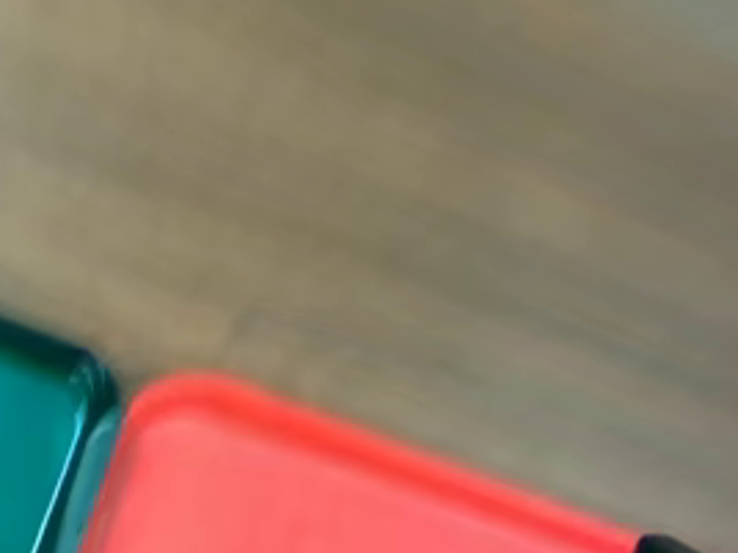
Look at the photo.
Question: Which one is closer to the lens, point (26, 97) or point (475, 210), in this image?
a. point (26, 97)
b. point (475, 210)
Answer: a

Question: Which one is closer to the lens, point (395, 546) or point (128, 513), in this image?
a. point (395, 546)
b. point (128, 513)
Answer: b

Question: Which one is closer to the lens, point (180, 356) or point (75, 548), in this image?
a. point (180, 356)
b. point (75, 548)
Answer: b

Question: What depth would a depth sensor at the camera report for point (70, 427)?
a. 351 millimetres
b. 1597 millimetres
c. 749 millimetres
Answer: a

